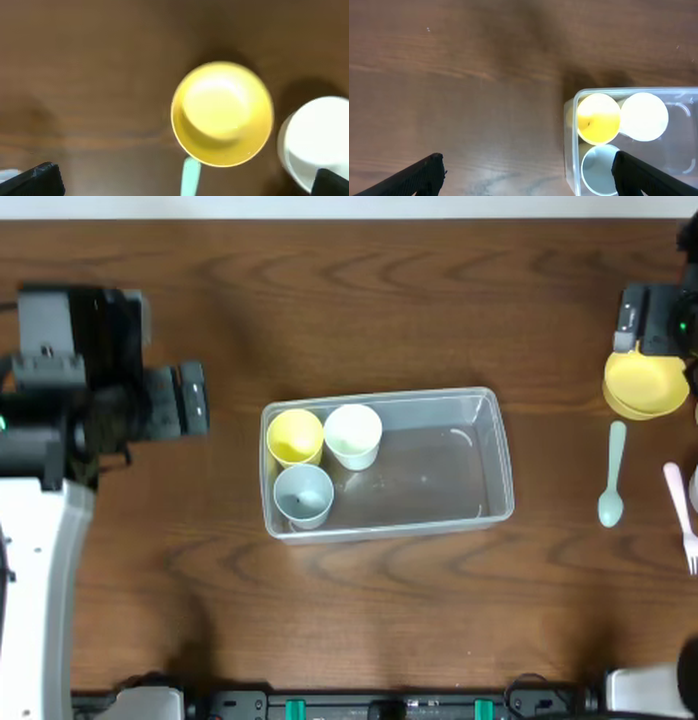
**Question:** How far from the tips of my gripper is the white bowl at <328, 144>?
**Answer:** 13.0 inches

